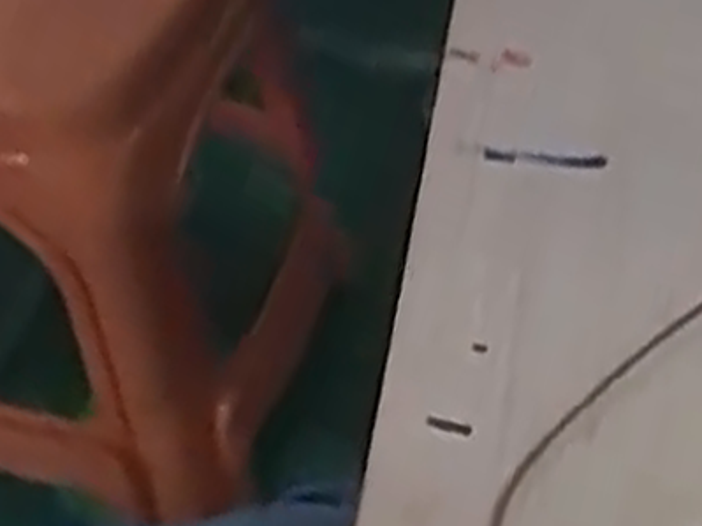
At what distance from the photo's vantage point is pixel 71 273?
87.3 cm

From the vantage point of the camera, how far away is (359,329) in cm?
117.9

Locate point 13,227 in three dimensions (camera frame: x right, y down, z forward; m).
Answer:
(-0.208, -0.022, 0.860)

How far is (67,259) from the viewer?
864 mm

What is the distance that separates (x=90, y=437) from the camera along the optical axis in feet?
3.28

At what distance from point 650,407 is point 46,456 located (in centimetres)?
71.3

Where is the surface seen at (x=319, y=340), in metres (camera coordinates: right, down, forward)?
(-0.027, 0.066, 1.201)

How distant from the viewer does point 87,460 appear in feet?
3.32

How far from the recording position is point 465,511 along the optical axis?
0.36 meters

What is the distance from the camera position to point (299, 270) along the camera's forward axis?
46.86 inches

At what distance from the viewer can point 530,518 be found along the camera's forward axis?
0.35 m

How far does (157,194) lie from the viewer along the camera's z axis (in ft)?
2.88

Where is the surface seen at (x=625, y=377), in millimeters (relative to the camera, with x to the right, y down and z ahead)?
(75, 31, 380)
